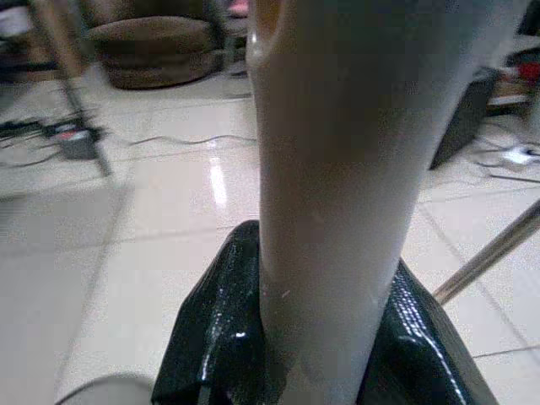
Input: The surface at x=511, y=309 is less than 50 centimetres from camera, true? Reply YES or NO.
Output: NO
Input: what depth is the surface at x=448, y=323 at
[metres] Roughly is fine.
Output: 0.06 metres or so.
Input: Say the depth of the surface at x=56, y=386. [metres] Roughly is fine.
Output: About 0.76 metres.
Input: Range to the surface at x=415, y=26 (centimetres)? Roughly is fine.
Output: I'd estimate 4 centimetres.
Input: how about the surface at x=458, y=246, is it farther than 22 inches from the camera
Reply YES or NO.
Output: YES
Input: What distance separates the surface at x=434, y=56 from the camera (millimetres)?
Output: Depth: 46 millimetres.
